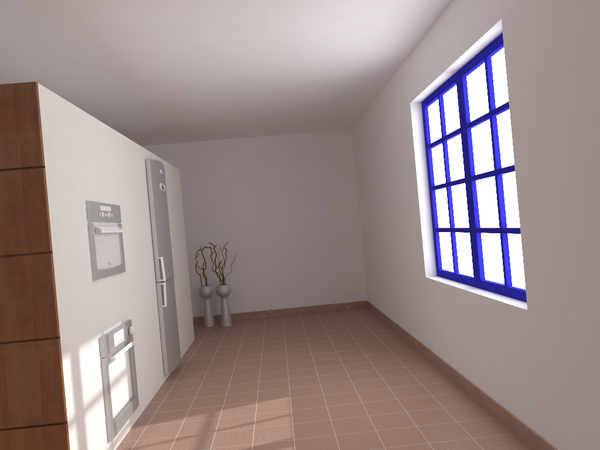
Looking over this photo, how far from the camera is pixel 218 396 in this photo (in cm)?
389

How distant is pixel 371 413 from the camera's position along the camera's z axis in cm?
327

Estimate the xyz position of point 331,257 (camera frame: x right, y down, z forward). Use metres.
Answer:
(0.44, 0.45, 7.22)

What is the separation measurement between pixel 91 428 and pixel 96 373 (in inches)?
11.4

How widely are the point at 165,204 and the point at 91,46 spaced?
172 cm

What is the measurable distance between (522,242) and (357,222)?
4721 mm

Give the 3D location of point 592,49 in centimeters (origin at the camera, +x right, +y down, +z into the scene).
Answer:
(105, -63, 187)

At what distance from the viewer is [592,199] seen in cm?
195

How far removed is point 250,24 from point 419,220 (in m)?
2.06

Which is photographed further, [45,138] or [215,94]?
[215,94]

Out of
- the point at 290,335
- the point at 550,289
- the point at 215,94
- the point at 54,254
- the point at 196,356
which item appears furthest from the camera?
the point at 290,335

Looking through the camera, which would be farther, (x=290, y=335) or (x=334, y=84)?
(x=290, y=335)

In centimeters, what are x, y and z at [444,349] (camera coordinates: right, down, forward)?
(109, 94, 392)

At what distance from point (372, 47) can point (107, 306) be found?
2595mm

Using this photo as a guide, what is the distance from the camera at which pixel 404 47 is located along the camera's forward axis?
3935mm

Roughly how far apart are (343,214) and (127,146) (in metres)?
3.85

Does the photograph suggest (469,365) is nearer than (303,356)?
Yes

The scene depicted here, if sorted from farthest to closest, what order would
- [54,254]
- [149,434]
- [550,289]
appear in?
[149,434], [54,254], [550,289]

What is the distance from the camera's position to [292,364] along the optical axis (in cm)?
462

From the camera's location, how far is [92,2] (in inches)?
108

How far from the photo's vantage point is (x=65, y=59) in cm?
356

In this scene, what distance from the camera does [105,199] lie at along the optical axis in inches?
130

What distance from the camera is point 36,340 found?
7.95 ft
